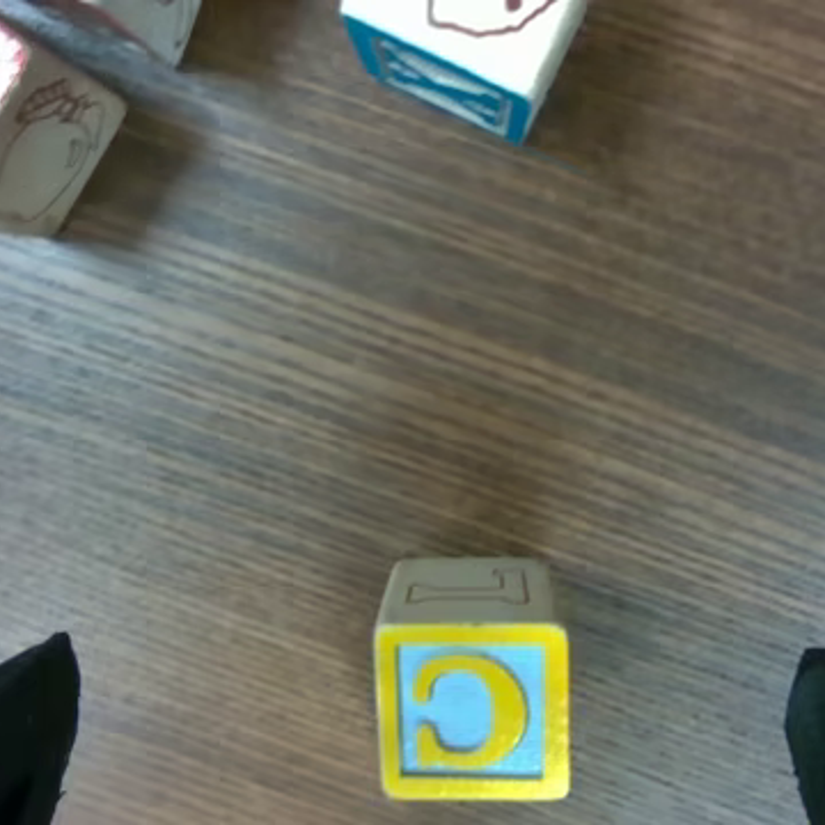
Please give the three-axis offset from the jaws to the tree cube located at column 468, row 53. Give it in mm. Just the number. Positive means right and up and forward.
5, 73, 39

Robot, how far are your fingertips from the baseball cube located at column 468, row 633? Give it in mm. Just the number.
18

